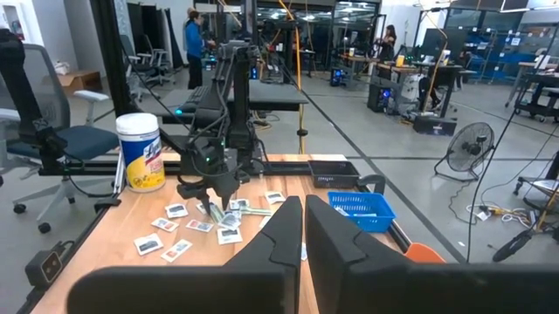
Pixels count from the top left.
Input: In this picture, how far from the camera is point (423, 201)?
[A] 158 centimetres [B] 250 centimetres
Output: B
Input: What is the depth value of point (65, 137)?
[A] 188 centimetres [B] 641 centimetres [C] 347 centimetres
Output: A
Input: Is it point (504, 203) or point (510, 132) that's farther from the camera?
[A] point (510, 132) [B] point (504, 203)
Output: A
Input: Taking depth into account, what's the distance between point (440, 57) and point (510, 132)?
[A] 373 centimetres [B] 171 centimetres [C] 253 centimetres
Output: B
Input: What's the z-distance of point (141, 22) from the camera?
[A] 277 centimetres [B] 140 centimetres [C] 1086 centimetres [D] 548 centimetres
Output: D
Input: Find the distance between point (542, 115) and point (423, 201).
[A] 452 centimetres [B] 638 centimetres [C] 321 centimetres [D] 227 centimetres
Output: A
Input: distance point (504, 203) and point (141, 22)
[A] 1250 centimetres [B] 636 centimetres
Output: B
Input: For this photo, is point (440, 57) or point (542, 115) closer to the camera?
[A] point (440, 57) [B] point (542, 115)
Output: A
